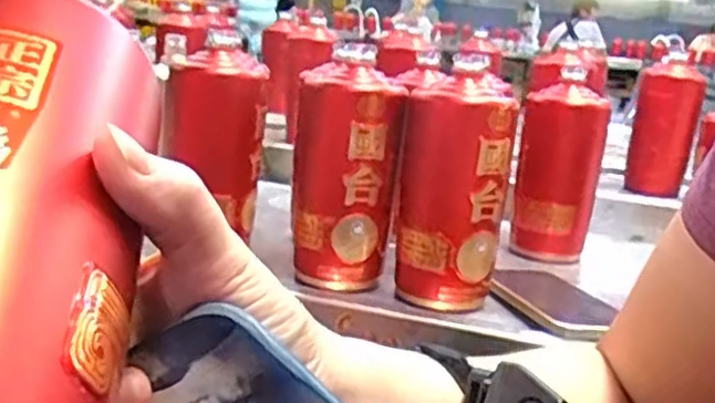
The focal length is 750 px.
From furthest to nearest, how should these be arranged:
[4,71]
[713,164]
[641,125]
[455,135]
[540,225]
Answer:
[641,125] > [540,225] > [455,135] > [713,164] > [4,71]

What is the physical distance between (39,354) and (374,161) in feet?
1.395

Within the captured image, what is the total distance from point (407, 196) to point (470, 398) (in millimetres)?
314

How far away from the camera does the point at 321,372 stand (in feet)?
0.804

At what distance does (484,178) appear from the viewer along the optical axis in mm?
561

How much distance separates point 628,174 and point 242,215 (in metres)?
0.636

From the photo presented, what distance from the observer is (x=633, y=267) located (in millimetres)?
925

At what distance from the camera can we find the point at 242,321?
21.8 cm

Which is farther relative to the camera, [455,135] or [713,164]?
[455,135]

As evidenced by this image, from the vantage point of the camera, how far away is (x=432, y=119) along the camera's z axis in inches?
22.63

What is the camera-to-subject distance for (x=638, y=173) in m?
1.038

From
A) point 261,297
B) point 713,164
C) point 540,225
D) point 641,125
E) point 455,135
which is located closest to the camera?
point 261,297

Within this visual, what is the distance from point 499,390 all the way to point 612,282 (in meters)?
0.718

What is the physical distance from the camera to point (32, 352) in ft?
0.550

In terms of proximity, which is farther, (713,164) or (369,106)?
(369,106)

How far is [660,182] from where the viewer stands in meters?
1.017

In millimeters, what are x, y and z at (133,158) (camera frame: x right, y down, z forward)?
(-58, -11, 193)

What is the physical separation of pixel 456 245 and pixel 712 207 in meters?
0.272

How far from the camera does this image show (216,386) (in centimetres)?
21.9

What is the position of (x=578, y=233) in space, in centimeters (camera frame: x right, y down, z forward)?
(22.4, 3.2, 75.9)

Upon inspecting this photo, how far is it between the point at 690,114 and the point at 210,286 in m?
0.954

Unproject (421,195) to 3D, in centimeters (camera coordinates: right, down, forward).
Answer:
(4.9, -0.5, 58.1)

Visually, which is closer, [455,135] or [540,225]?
[455,135]
